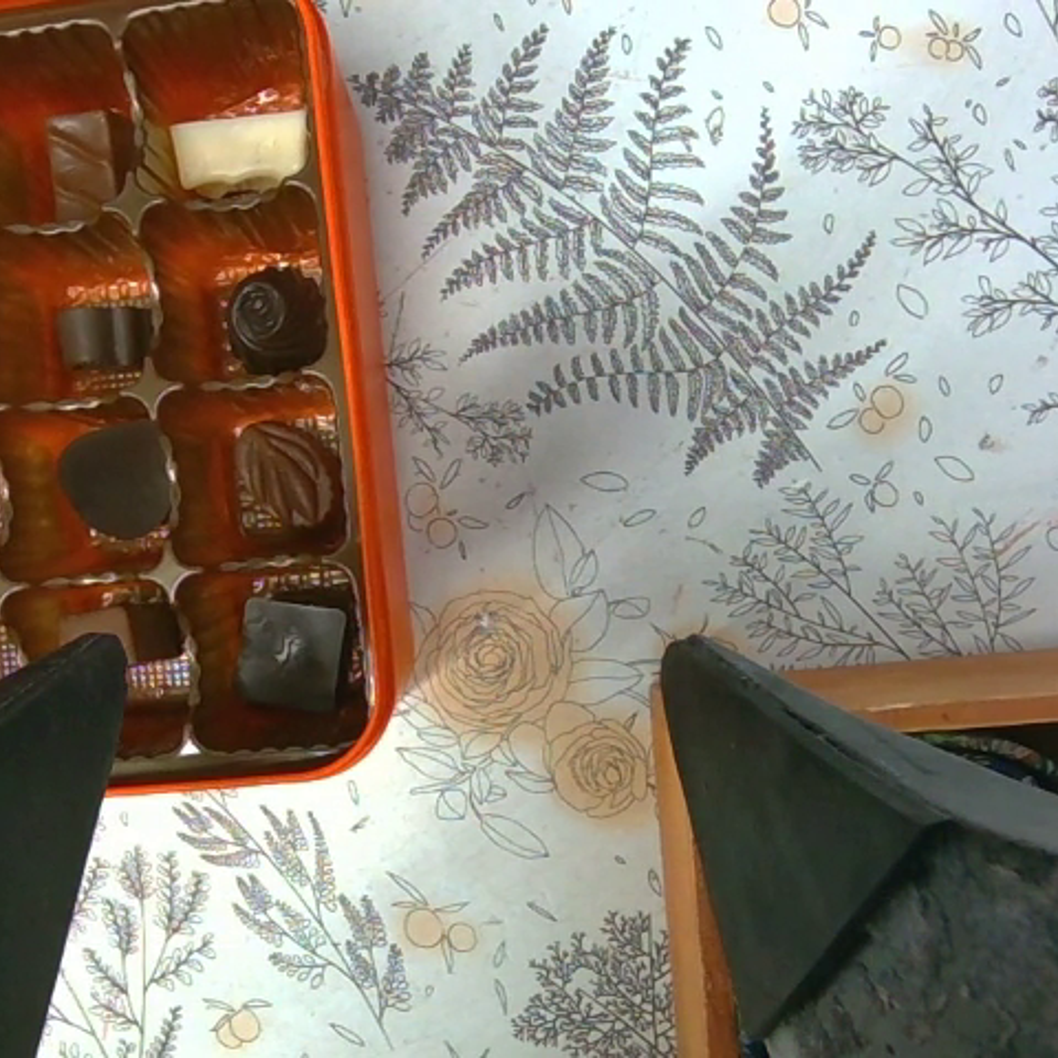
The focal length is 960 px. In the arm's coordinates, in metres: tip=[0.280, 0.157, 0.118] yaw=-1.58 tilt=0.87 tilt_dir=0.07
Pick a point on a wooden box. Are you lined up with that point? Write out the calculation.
Wooden box: at (1041, 668)
Where the gripper would land if it went straight down: (439, 603)
Gap right in the picture ≈ 0.146 m
Gap up in the picture ≈ -0.014 m
Picture right, in the arm's axes = (cos(yaw), sin(yaw)) = (cos(-1.58), sin(-1.58)) = (-0.009, -1.000)
Picture up, in the arm's axes = (-sin(yaw), cos(yaw)) = (1.000, -0.009)
Move = gap right × picture right + gap up × picture up = 0.146 × (-0.009, -1.000) + (-0.014) × (1.000, -0.009) = (-0.015, -0.146) m
New position = tip + move = (0.280, 0.157) + (-0.015, -0.146) = (0.265, 0.011) m
Distance to move = √((-0.015)² + (-0.146)²) = 0.147 m
Lined up (within 0.02 m)? 0.147 ≥ 0.02, so no
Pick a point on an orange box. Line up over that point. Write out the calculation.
Orange box: at (371, 441)
Where the gripper would land if it went straight down: (439, 603)
Gap right in the picture ≈ -0.011 m
Gap up in the picture ≈ 0.040 m
Picture right, in the arm's axes = (cos(yaw), sin(yaw)) = (cos(-1.58), sin(-1.58)) = (-0.009, -1.000)
Picture up, in the arm's axes = (-sin(yaw), cos(yaw)) = (1.000, -0.009)
Move = gap right × picture right + gap up × picture up = -0.011 × (-0.009, -1.000) + 0.040 × (1.000, -0.009) = (0.040, 0.011) m
New position = tip + move = (0.280, 0.157) + (0.040, 0.011) = (0.320, 0.168) m
Distance to move = √(0.040² + 0.011²) = 0.041 m
Lined up to begin with (within 0.02 m)? 0.041 ≥ 0.02, so no
